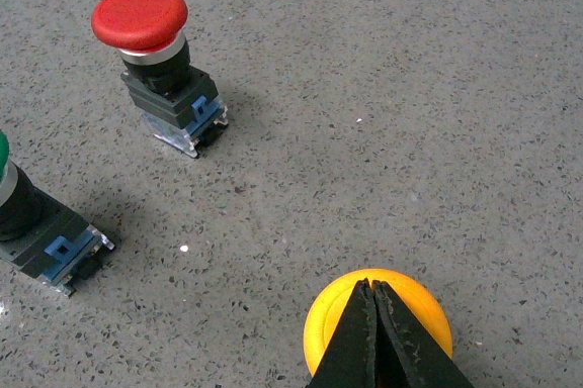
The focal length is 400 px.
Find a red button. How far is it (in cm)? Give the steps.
Pixel: (140, 16)
Opposite edges: (92, 17), (186, 17)
Apparent size = 186 − 92 = 94 px
Real size ≈ 3.7 cm
Depth = focal length × real size ÷ apparent size = 400 × 3.7 ÷ 94 = 15.7 cm
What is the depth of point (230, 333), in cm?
17.6
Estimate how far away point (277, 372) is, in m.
0.17
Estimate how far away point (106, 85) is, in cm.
25.0
